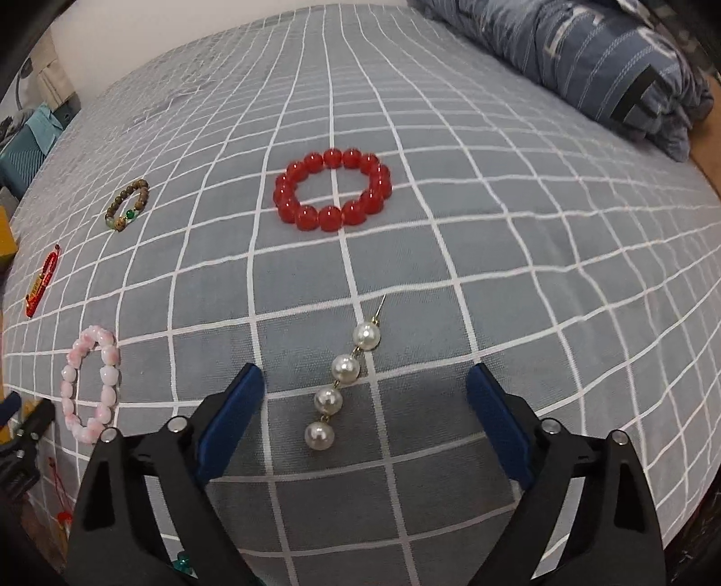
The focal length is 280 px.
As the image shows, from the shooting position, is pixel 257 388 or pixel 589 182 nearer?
pixel 257 388

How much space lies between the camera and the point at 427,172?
0.550 ft

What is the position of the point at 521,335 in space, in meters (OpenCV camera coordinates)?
(0.073, 0.020, 0.118)

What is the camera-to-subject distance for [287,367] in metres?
0.112

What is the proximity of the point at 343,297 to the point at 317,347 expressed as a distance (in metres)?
0.026

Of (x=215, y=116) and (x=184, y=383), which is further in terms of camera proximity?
(x=215, y=116)

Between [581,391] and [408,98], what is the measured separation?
0.295m

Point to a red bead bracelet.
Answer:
(332, 195)

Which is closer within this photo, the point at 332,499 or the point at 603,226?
the point at 332,499

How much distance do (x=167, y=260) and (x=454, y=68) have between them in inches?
18.72

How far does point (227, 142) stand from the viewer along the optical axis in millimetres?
202

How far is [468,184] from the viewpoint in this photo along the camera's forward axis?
0.163m

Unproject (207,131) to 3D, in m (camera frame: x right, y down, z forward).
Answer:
(-0.175, -0.176, 0.225)

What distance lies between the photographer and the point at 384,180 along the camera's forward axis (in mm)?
157

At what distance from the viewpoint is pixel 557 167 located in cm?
17.5

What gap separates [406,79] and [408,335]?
13.37 inches

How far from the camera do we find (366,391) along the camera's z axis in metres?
0.108

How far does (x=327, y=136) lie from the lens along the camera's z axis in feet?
0.634

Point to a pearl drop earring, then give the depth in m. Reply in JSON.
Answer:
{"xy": [345, 367], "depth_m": 0.110}
